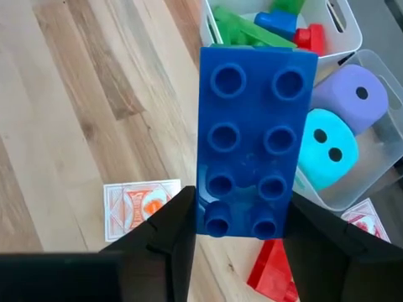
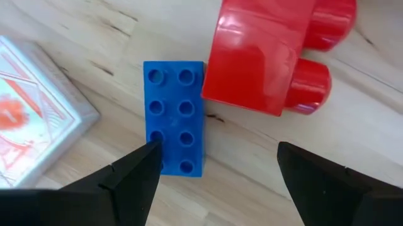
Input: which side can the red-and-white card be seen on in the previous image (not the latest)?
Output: Right.
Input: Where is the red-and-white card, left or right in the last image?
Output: Left.
